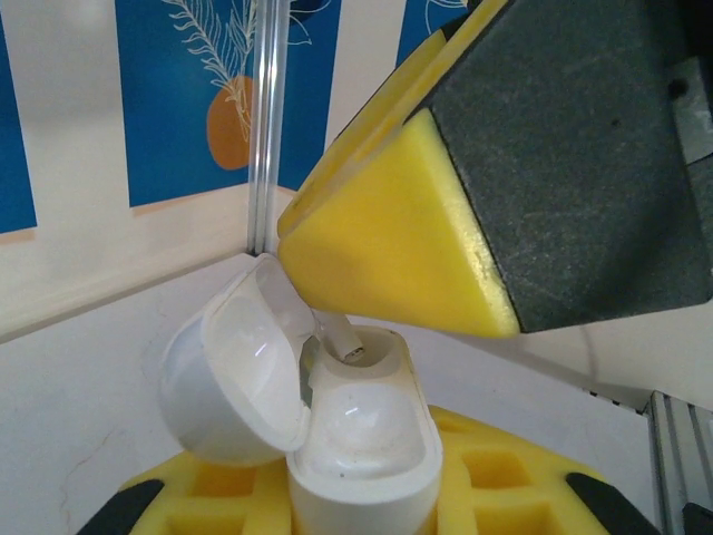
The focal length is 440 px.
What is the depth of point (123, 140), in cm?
59.5
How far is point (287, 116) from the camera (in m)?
0.802
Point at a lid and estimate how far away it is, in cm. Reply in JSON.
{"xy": [234, 407], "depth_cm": 4.7}
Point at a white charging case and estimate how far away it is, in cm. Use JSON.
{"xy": [352, 428], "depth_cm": 6.1}
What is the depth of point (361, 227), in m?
0.061
